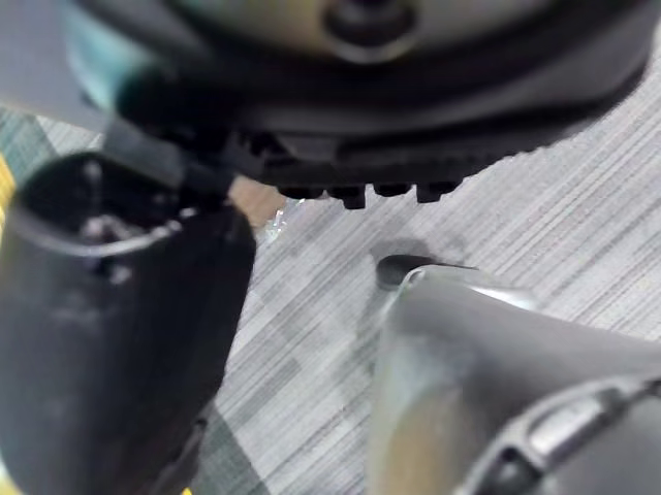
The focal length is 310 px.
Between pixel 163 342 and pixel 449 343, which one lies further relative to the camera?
pixel 449 343

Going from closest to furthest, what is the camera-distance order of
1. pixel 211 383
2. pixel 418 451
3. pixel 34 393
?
1. pixel 34 393
2. pixel 211 383
3. pixel 418 451

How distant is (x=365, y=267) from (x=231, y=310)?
0.549 meters

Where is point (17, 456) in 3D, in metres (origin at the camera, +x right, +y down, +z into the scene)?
(-0.039, 0.025, 0.037)

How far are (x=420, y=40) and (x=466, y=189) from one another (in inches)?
22.98

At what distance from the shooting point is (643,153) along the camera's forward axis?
51.2 centimetres

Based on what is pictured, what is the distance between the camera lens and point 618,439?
0.063m

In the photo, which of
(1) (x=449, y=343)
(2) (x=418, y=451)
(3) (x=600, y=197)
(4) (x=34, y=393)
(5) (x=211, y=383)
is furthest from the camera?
(3) (x=600, y=197)

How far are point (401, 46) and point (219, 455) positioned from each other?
786 millimetres

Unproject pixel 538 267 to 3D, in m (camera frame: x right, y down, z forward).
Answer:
(0.344, 0.023, 0.538)

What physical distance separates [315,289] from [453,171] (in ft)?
1.843

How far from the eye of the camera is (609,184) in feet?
1.711

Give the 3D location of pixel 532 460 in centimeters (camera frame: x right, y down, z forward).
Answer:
(4.0, 4.3, 6.5)

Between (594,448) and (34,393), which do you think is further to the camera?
(594,448)

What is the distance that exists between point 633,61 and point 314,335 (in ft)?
1.987

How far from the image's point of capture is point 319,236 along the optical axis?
0.625 metres

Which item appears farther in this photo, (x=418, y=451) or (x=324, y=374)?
(x=324, y=374)

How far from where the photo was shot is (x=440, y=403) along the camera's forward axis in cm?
10.2

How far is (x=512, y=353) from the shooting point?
0.102 metres

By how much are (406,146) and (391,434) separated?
101 mm

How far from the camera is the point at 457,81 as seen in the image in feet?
0.136

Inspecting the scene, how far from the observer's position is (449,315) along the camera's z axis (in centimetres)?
17.2

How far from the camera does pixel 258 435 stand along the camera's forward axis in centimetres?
63.3
